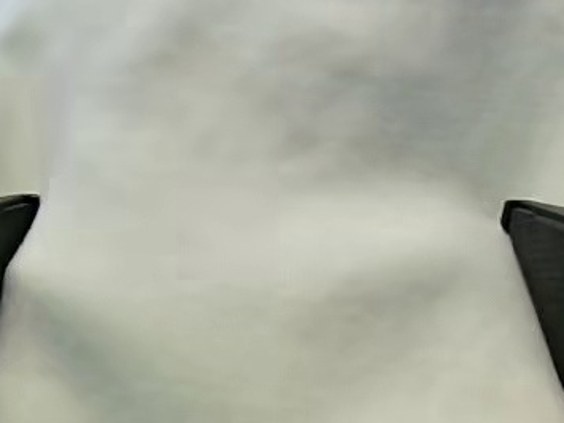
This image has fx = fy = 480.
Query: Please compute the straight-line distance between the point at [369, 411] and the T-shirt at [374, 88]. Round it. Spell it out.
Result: Six centimetres.
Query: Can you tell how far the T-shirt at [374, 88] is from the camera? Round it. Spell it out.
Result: Ten centimetres.
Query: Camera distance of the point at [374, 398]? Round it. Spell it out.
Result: Seven centimetres.
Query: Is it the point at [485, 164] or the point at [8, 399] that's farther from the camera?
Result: The point at [485, 164].
